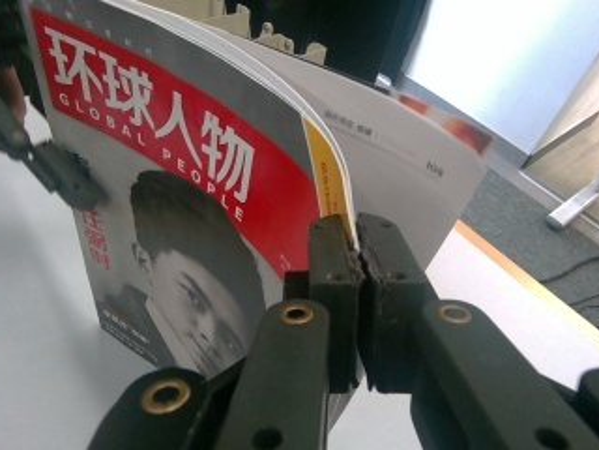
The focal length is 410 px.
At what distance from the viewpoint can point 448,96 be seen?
1.864 m

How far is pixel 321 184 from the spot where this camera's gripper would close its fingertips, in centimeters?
2.1

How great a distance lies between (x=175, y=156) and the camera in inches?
6.79

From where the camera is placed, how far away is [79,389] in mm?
319

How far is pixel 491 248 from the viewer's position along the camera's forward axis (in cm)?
49.5

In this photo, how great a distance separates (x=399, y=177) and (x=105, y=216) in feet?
0.571

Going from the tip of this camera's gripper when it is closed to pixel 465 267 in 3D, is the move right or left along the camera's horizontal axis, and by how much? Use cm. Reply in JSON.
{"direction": "right", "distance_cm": 17.8}

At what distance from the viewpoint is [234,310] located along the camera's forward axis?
203 mm

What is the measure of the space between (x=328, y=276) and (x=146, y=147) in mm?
131

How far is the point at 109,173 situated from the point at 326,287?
0.169m

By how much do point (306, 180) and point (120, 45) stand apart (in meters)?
0.094

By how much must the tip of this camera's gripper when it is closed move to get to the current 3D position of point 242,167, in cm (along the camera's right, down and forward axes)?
(-3.4, -3.0, 4.1)

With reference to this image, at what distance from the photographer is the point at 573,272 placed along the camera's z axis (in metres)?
1.387

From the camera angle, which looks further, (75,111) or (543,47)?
(543,47)

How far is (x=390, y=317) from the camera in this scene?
0.078 meters

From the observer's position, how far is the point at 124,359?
0.339m

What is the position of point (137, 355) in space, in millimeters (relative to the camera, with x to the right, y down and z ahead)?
(-134, 108, 341)

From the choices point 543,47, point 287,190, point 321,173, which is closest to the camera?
point 321,173

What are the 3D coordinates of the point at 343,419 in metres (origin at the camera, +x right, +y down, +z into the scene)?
(0.036, 0.158, 0.329)

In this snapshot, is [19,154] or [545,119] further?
[545,119]

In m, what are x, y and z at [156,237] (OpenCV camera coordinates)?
(-0.075, 0.006, 0.215)

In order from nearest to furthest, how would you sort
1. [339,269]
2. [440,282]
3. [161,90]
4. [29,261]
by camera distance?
[339,269] → [161,90] → [29,261] → [440,282]

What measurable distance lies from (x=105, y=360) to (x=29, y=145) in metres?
0.194

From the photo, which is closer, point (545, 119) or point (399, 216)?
point (399, 216)

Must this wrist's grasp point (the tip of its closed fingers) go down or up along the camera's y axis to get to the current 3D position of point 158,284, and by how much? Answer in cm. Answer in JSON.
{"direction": "down", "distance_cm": 2.6}

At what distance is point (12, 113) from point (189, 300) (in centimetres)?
13.7

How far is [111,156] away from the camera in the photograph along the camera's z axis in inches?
7.81
